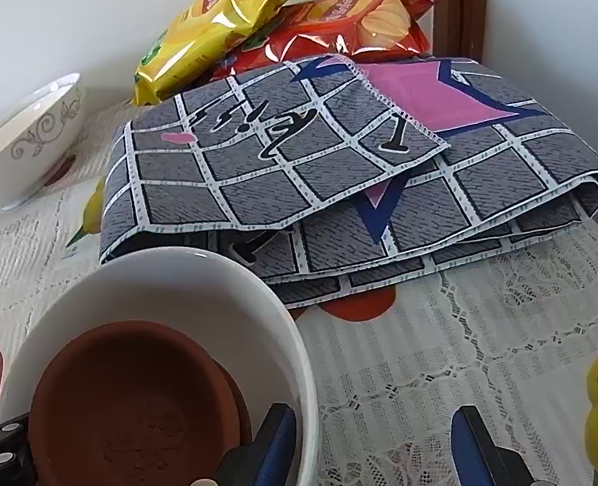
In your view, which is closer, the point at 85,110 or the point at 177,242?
the point at 177,242

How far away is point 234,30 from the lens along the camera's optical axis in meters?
0.29

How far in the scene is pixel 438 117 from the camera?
0.21 meters

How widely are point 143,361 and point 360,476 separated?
3.41 inches

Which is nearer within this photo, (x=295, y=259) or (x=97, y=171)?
(x=295, y=259)

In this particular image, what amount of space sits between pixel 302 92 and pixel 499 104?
12.0cm

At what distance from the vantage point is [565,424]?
115 millimetres

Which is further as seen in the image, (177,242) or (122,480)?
(177,242)

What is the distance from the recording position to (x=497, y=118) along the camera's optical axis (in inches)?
7.72

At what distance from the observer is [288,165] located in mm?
205

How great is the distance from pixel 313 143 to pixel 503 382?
15.8 centimetres

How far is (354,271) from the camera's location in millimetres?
168

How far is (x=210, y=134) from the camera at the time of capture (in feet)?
0.78

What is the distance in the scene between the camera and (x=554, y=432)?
11.4 cm

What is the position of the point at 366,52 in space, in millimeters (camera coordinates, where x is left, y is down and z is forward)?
(-45, -150, 278)

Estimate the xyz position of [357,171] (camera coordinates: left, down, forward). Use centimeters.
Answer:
(-2.8, -3.6, 19.0)

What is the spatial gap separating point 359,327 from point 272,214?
64 millimetres

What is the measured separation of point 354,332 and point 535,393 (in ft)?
0.27

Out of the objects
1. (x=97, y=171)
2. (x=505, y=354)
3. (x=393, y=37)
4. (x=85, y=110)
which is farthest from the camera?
(x=85, y=110)

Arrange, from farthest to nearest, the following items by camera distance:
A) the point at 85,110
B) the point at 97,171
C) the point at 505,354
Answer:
the point at 85,110 → the point at 97,171 → the point at 505,354

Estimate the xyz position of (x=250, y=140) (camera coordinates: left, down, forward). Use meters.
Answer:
(0.030, -0.061, 0.228)

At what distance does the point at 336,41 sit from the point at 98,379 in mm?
283

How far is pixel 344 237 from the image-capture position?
0.582ft
